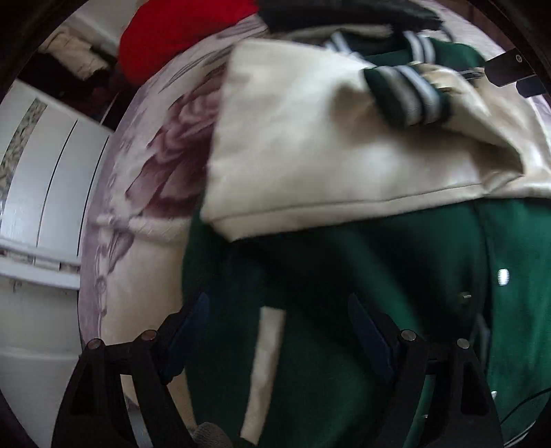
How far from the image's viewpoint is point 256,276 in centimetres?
20.9

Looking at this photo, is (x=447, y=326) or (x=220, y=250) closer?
(x=447, y=326)

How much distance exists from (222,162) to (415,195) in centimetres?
19.1

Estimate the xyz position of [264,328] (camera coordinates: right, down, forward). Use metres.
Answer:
(-0.011, 0.094, 0.197)

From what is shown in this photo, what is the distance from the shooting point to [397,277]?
16.3 centimetres

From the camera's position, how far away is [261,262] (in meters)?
0.211

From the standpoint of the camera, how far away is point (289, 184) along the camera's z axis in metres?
0.183

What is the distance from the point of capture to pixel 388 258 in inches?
6.58

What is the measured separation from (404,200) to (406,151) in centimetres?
5.0

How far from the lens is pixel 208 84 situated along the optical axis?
0.407 metres

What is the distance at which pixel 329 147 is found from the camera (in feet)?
0.585

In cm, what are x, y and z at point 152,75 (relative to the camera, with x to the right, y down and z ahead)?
(-59.8, -76.2, 68.6)

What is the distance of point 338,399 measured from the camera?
0.150 metres

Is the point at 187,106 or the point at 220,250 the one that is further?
the point at 187,106

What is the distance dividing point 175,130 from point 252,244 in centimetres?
35.8

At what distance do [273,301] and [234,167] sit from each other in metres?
0.139

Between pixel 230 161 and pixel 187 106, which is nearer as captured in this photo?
pixel 230 161

